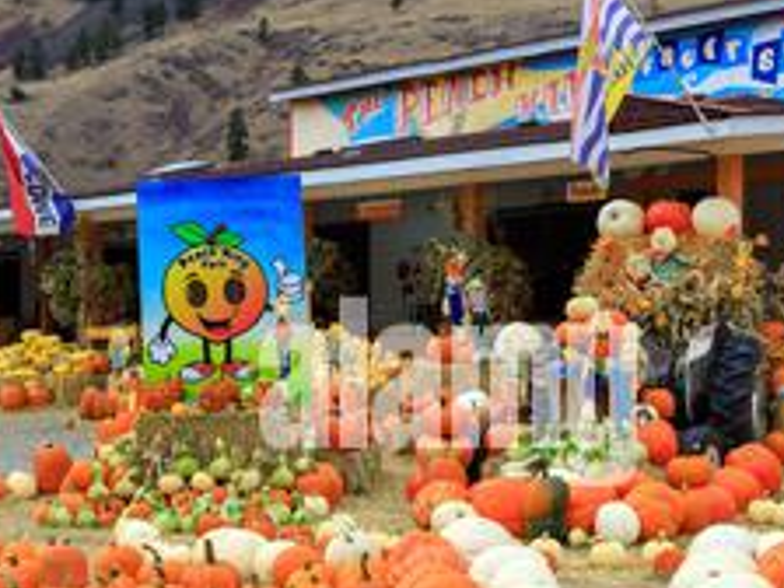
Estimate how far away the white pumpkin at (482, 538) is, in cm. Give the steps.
Edges: (438, 532), (516, 543)
Actual span ≈ 38.3 cm
Apparent span = √((516 − 438)² + (543 − 532)²) = 79 px
Focal length ≈ 1700 px
Distance = focal length × actual span / apparent span = 1700 × 38.3 / 79 = 824.2 cm
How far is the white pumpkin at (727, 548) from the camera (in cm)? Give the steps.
Edges: (691, 538), (757, 548)
Actual span ≈ 31.9 cm
Apparent span = √((757 − 691)² + (548 − 538)²) = 67 px
Distance = focal length × actual span / apparent span = 1700 × 31.9 / 67 = 809.4 cm
